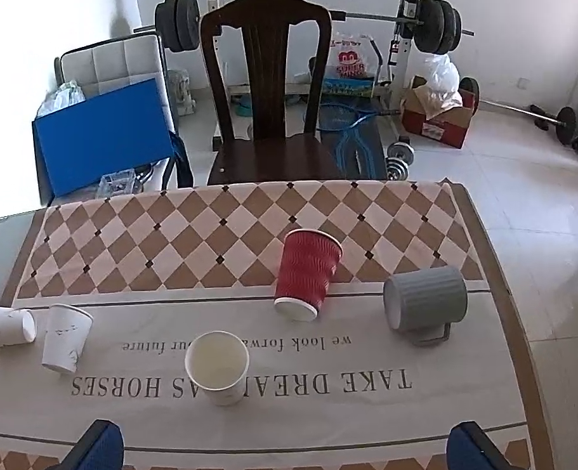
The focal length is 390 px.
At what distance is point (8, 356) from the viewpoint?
0.517m

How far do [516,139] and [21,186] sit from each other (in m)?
2.760

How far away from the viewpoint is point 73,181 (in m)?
1.200

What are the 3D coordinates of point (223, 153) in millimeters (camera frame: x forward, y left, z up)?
(1419, 238, 306)

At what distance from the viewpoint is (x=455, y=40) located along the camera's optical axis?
5.716ft

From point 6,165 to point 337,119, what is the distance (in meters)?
1.543

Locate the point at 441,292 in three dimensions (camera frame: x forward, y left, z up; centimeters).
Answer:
(50.4, -21.0, -7.2)

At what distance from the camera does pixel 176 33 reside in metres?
1.717

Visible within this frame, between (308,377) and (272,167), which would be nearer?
(308,377)

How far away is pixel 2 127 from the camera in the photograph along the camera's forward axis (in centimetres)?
92.1

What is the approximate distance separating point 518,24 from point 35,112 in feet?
8.977

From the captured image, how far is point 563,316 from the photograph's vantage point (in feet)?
4.572

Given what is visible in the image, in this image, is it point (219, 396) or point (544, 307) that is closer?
point (219, 396)

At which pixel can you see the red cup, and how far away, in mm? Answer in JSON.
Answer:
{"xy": [308, 275], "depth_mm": 537}

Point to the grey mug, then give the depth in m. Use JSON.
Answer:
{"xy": [425, 300], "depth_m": 0.502}

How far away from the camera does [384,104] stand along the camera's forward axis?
2286 millimetres

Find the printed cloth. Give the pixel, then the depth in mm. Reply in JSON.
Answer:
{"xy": [446, 389], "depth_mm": 490}

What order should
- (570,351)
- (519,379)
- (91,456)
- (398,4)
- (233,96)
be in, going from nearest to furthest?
(91,456), (519,379), (570,351), (398,4), (233,96)

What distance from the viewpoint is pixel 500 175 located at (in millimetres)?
2020

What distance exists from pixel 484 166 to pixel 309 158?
1270mm
